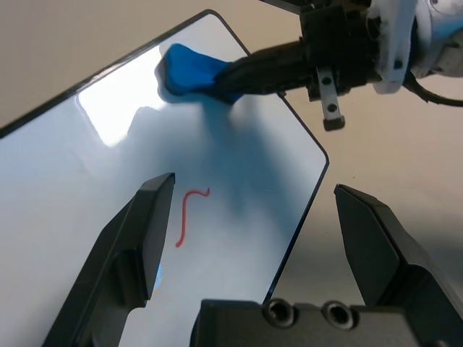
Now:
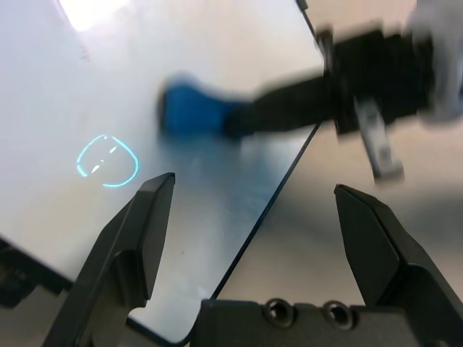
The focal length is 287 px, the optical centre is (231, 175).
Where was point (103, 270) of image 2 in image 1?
on the gripper
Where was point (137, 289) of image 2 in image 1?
on the gripper
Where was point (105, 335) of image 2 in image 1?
on the gripper
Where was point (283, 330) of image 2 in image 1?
on the gripper
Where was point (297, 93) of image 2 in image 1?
moved
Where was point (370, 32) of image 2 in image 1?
moved
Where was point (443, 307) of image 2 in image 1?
on the gripper
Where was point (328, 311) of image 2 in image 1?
on the gripper
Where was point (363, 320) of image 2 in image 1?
on the gripper
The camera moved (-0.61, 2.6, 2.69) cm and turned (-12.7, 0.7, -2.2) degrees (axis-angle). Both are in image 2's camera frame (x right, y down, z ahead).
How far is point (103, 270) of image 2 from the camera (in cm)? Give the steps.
In image 1: it moves with the camera, so can't triangulate
Depth ≈ 7.1 cm
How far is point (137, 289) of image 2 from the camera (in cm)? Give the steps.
In image 1: it moves with the camera, so can't triangulate
Depth ≈ 8.7 cm
